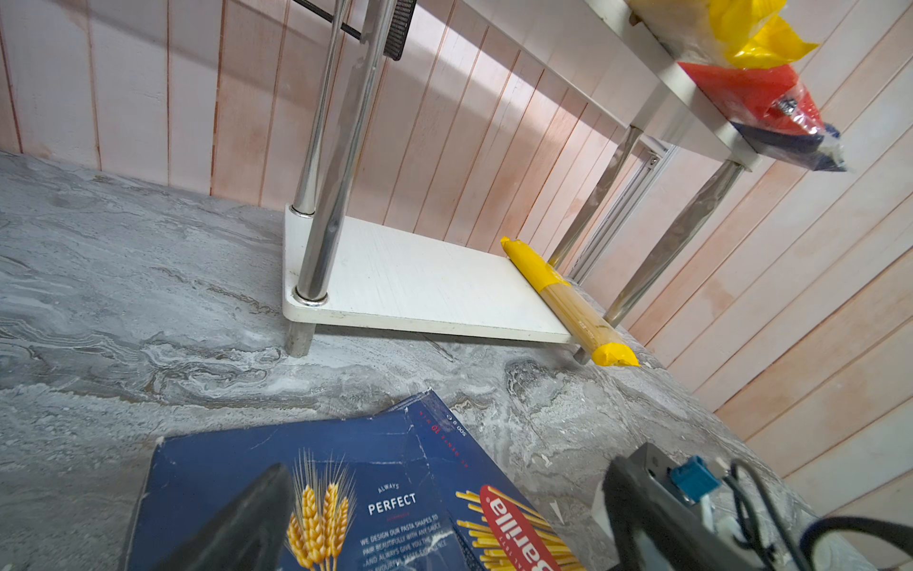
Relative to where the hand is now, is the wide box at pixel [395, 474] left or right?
Left.
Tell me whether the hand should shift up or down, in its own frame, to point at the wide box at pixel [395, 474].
Down.
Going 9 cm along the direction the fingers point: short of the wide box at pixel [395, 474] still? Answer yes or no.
No.
